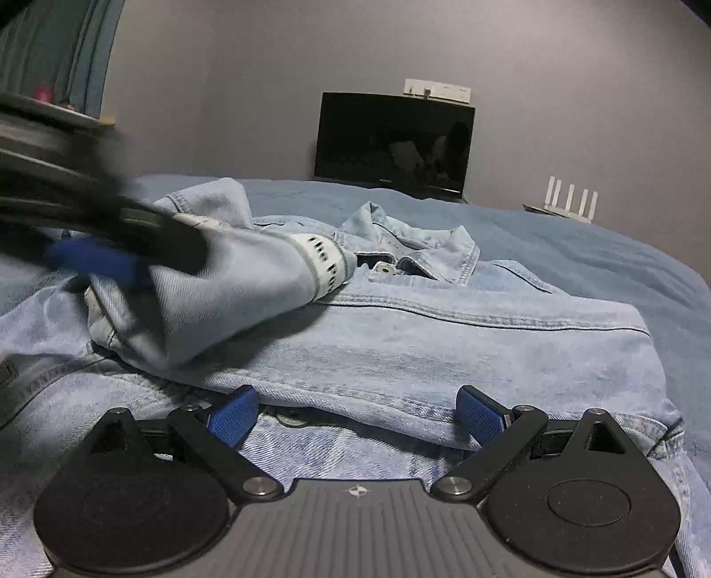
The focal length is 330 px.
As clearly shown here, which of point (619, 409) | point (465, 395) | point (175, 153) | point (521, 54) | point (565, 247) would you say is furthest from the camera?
point (175, 153)

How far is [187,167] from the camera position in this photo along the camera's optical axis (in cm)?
197.5

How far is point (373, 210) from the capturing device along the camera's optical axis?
0.47 meters

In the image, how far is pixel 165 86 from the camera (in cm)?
154.5

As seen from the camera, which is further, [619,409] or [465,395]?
[619,409]

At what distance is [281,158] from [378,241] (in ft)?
5.60

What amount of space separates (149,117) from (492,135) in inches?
81.27

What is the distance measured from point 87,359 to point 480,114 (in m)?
1.83

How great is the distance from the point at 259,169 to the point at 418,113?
3.398 ft

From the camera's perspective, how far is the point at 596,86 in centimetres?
109.8

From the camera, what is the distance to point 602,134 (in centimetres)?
119.2

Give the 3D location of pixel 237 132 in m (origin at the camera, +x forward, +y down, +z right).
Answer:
(1.846, -1.164, -0.778)

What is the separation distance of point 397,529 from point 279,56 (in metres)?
2.31

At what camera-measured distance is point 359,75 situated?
153.2cm

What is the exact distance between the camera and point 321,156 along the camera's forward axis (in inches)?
63.51

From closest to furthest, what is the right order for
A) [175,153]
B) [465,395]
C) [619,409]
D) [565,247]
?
[465,395]
[619,409]
[565,247]
[175,153]

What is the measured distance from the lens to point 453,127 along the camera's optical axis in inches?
54.27

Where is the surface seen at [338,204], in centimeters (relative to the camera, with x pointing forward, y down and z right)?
(64.3, -21.2, -3.5)

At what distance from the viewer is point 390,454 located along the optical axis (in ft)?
0.49

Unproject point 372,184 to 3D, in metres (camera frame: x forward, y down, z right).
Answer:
(1.623, -0.648, 0.085)

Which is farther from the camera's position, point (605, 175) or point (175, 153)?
point (175, 153)

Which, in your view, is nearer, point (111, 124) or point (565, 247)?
point (565, 247)

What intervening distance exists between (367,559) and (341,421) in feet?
0.40
